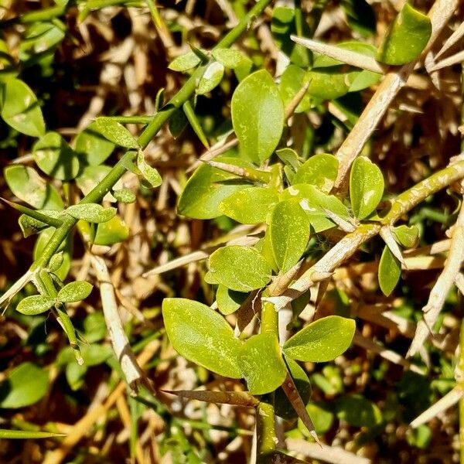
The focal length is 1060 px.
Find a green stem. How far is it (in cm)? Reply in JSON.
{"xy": [265, 428], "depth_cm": 19.4}
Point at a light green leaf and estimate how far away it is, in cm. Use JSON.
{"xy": [257, 115], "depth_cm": 23.6}
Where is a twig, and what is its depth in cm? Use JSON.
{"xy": [117, 329], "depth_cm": 27.6}
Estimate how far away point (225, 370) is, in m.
0.194
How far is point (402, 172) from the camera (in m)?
0.344
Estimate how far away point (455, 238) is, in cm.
23.4
